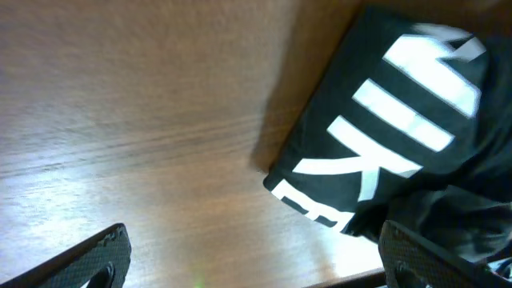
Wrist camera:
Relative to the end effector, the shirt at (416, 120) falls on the right.
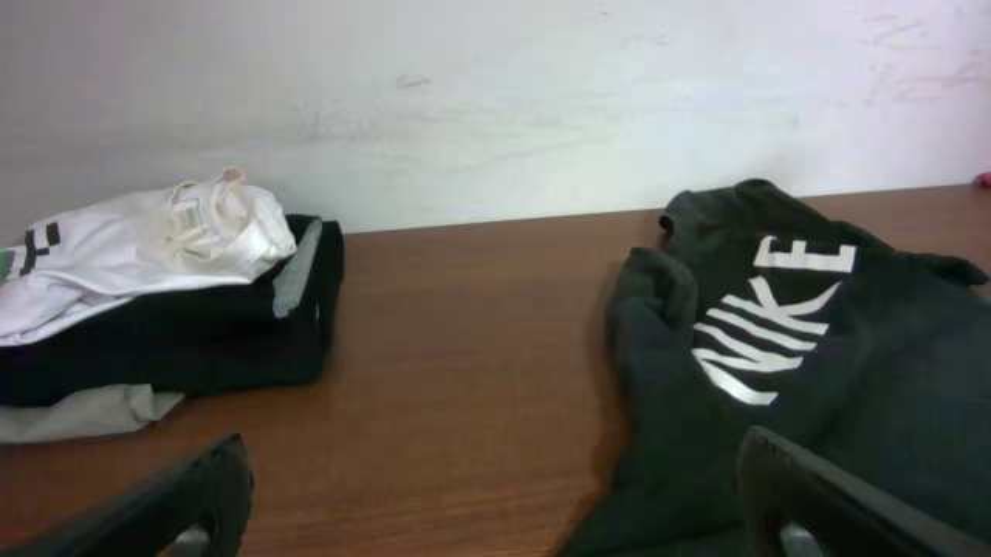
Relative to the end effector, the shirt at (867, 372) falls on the right.
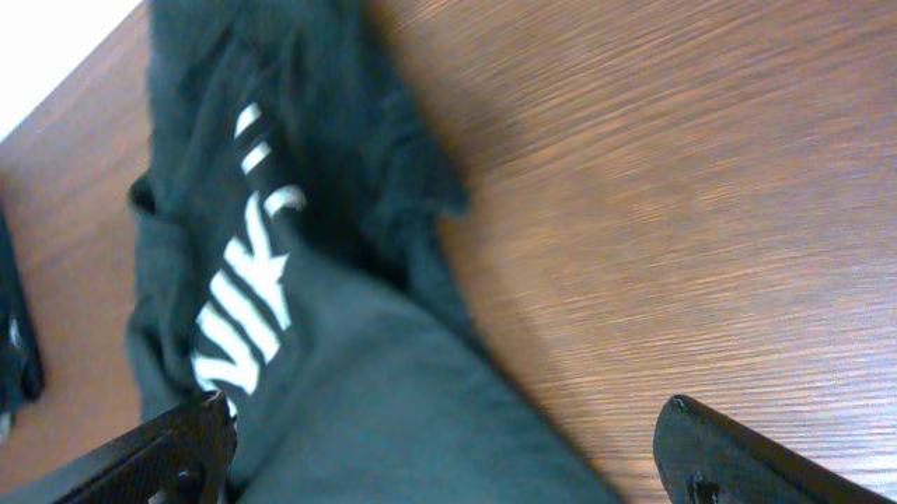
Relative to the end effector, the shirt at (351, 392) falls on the left.
